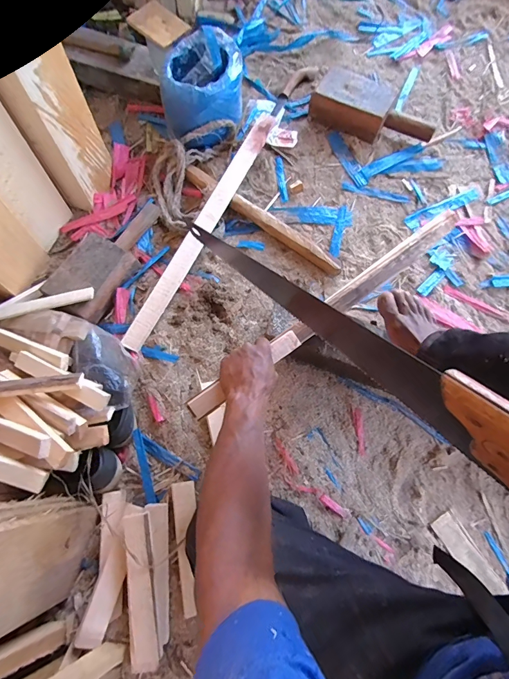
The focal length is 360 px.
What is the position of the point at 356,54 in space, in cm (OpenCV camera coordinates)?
(27.3, -76.5, 97.2)

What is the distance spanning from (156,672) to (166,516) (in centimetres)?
21.0

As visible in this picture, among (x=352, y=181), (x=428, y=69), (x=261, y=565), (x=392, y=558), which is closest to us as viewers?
(x=261, y=565)

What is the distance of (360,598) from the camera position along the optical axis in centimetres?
41.3

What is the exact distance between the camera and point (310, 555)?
468 millimetres

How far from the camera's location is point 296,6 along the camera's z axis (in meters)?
1.028

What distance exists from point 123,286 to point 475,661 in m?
0.748

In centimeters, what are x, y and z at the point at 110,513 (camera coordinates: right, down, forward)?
(-22.9, 27.7, 57.7)

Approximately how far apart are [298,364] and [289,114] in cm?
64.9

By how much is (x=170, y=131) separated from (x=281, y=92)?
0.303 meters

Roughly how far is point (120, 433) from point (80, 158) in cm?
57.2

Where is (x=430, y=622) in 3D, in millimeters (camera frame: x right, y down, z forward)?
(185, 298, 385)

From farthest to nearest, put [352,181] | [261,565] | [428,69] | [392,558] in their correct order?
[428,69] > [352,181] > [392,558] > [261,565]

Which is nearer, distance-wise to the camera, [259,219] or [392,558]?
[392,558]

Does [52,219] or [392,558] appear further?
[52,219]

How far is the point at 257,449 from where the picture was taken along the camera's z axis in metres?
0.421

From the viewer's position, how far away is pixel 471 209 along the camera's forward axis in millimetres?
835

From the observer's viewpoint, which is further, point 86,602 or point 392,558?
point 392,558

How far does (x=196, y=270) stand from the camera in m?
0.783

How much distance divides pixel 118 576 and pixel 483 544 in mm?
633

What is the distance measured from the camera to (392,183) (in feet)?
2.781

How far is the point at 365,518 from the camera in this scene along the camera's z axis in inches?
25.67

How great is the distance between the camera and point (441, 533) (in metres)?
0.659
